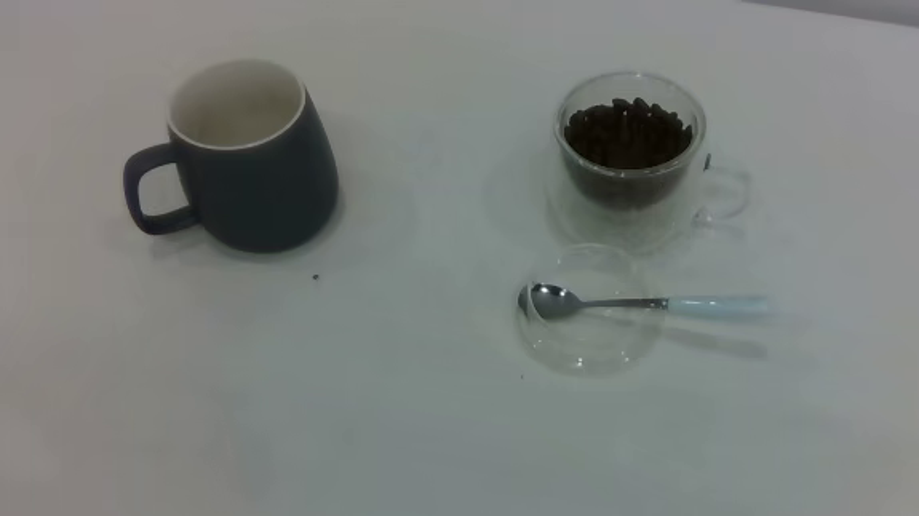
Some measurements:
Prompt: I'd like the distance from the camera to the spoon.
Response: ~57.2 centimetres

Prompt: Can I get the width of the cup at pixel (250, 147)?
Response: ~11.4 centimetres

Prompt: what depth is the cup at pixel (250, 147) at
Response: ~53.4 centimetres

